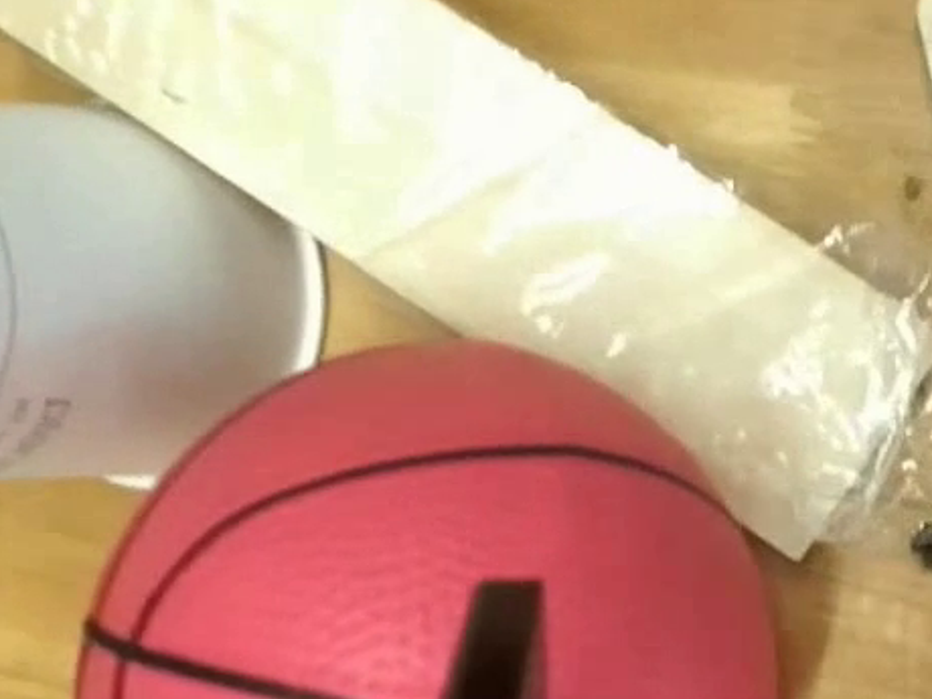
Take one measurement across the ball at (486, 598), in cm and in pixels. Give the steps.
Physical size ≈ 10.9 cm
Opposite edges: (111, 556), (775, 632)
Size in the image = √((775 − 111)² + (632 − 556)²) = 668 px
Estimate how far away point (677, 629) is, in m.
0.233
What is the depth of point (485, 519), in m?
0.222
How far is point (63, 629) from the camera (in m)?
0.359
